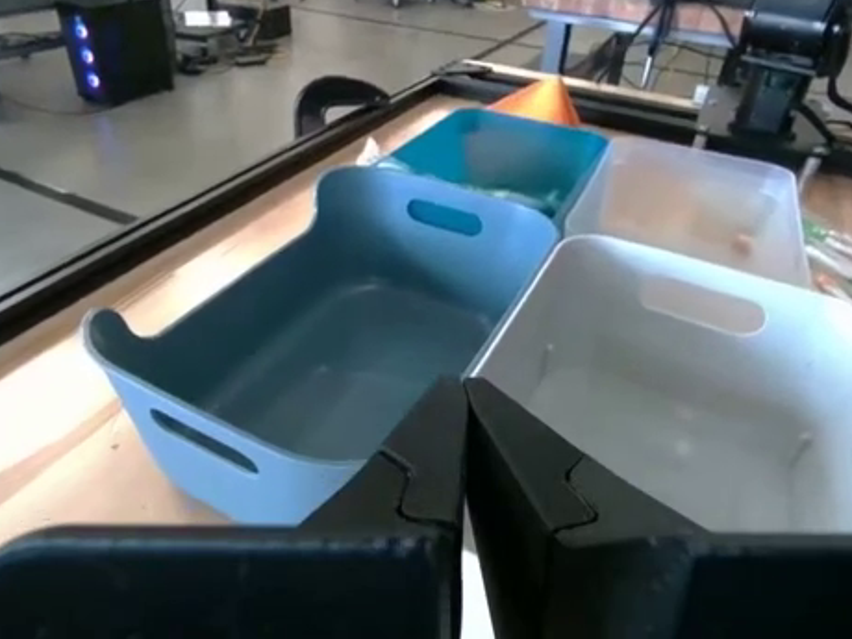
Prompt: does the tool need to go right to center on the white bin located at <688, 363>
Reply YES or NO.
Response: YES

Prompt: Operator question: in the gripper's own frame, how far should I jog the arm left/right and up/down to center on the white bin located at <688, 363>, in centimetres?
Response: right by 13.0 centimetres, then down by 7.3 centimetres

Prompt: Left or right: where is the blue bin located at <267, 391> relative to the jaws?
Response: left

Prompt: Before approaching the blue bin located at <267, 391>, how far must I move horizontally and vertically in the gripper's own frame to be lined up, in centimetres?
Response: left by 8.4 centimetres, then down by 8.9 centimetres

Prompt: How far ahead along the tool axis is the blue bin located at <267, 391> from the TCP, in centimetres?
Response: 17.9 centimetres

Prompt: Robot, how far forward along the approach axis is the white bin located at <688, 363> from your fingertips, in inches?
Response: 7.0 inches

